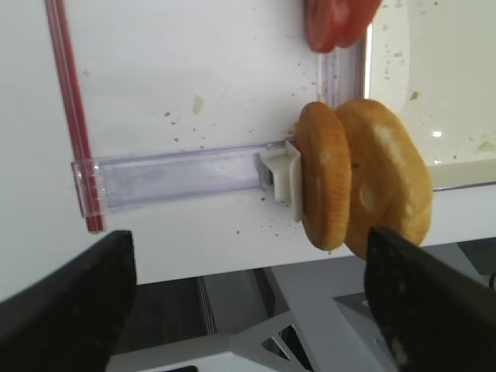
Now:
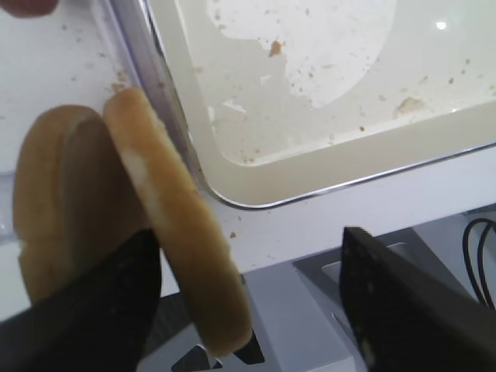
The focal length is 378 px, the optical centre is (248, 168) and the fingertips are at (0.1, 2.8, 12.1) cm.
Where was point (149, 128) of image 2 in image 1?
[391, 115]
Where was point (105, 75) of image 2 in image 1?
[310, 95]
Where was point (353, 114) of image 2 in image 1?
[451, 146]
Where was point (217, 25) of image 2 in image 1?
[384, 77]
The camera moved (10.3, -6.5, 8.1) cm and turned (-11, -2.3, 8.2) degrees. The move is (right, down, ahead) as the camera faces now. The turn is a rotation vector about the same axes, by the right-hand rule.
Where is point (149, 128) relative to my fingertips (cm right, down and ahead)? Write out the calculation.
In image 1: (391, 115)
Lens distortion: small
With the camera's turn undone = (391, 115) rotated by (11, 2.3, -8.2) degrees = (402, 14)
Disparity in x = 402 - 149 = 253 px
Pixels from centre = 402 - 248 = 154 px
Depth = (focal length * move right - pixels from centre * move ahead) / disparity = (378 * 10.3 - 154 * 8.1) / 253 = (3893.4 - 1247.4) / 253 = 2646 / 253 = 10.5 cm
Right of the camera = (x - centre x) * depth / focal length = (149 - 248) * 10.5 / 378 = -2.8 cm
Down from the camera = (y - centre y) * depth / focal length = (128 - 168) * 10.5 / 378 = -1.1 cm
Offset = (right, down, depth) - fingertips = (-2.8, -1.1, 10.5) - (0.1, 2.8, 12.1) = (-2.9, -3.9, -1.6) cm
Between the fingers? no
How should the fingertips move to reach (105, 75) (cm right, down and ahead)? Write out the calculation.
In image 1: (310, 95)
Lens distortion: small
With the camera's turn undone = (310, 95) rotated by (11, 2.3, -8.2) degrees = (313, 5)
Disparity in x = 313 - 105 = 208 px
Pixels from centre = 313 - 248 = 65 px
Depth = (focal length * move right - pixels from centre * move ahead) / disparity = (378 * 10.3 - 65 * 8.1) / 208 = (3893.4 - 526.5) / 208 = 3366.9 / 208 = 16.2 cm
Right of the camera = (x - centre x) * depth / focal length = (105 - 248) * 16.2 / 378 = -6.1 cm
Down from the camera = (y - centre y) * depth / focal length = (75 - 168) * 16.2 / 378 = -4.0 cm
Offset = (right, down, depth) - fingertips = (-6.1, -4.0, 16.2) - (0.1, 2.8, 12.1) = (-6.2, -6.8, 4.1) cm
Between the fingers? no
